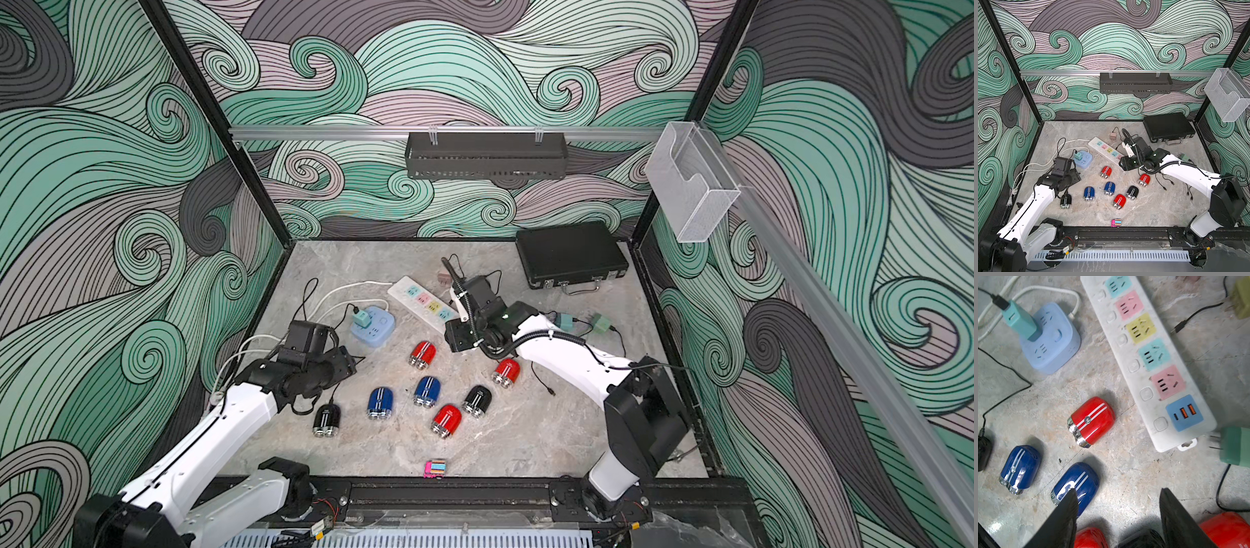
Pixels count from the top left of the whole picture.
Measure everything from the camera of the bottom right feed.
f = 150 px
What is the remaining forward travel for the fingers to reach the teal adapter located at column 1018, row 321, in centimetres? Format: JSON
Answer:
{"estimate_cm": 19.6}
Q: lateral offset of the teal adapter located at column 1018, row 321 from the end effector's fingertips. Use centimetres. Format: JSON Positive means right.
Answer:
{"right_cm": -14.7}
